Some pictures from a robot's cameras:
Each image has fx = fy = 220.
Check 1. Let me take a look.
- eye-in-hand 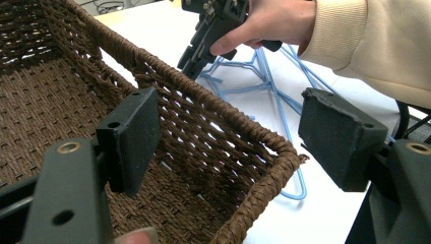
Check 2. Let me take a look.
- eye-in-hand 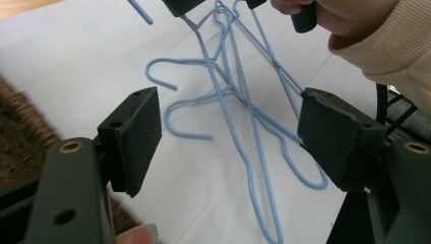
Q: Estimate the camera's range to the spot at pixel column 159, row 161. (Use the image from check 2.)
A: 23.1 centimetres.
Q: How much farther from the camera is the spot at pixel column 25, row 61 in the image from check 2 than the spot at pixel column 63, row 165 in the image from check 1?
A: 21.3 centimetres.
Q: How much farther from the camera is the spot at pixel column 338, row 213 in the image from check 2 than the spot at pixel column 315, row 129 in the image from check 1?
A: 12.6 centimetres.
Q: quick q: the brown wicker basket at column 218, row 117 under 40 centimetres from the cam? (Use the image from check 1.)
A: Yes.
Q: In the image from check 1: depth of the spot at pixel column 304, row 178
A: 24.8 centimetres.
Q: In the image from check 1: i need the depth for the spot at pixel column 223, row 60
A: 39.1 centimetres.
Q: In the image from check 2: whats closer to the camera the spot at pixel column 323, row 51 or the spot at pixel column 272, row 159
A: The spot at pixel column 272, row 159.
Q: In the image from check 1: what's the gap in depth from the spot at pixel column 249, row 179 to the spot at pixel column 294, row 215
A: 6.6 centimetres.
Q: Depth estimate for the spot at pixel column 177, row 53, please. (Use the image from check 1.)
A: 39.1 centimetres.
